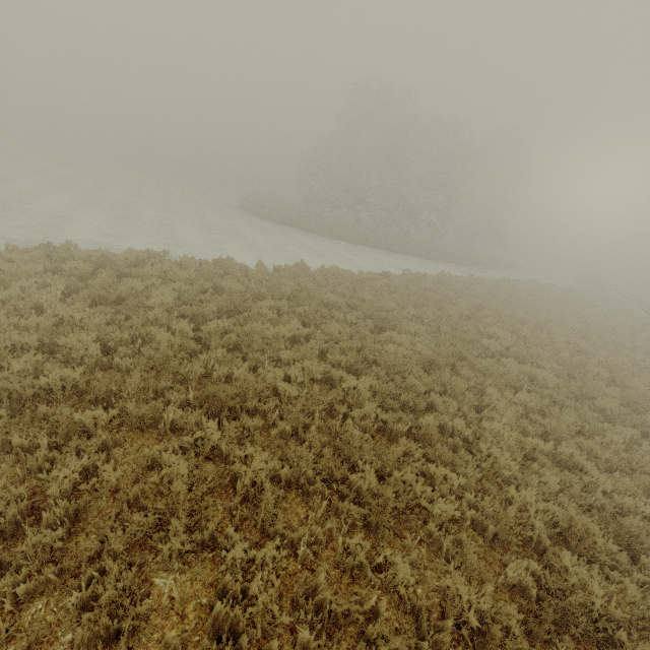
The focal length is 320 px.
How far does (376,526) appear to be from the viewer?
4.44 meters

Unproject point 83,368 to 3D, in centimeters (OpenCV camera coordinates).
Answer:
(-423, 76, 570)

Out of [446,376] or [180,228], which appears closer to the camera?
[446,376]

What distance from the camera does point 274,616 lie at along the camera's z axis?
3348 mm

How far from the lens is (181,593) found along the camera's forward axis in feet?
10.3

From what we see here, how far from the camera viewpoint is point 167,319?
7770mm

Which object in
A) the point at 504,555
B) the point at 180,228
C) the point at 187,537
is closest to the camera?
the point at 187,537

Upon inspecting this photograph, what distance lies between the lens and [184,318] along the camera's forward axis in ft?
28.7

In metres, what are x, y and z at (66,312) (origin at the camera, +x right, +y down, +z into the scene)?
(-5.39, -0.26, 6.77)

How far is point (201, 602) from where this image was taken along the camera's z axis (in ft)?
10.9

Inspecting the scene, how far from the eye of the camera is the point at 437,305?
14.9m

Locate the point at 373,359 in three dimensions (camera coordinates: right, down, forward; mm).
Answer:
(1320, 931, 8891)

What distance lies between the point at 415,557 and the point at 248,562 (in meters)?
2.03

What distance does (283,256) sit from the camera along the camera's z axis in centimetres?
2031

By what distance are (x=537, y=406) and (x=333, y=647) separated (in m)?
7.50

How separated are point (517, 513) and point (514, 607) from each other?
111 cm

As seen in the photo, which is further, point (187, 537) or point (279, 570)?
point (279, 570)

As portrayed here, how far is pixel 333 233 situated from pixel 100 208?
19.0 meters

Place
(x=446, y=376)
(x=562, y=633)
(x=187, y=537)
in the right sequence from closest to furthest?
(x=187, y=537), (x=562, y=633), (x=446, y=376)

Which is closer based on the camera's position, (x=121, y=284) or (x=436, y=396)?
(x=436, y=396)

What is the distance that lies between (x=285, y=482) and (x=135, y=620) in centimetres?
217
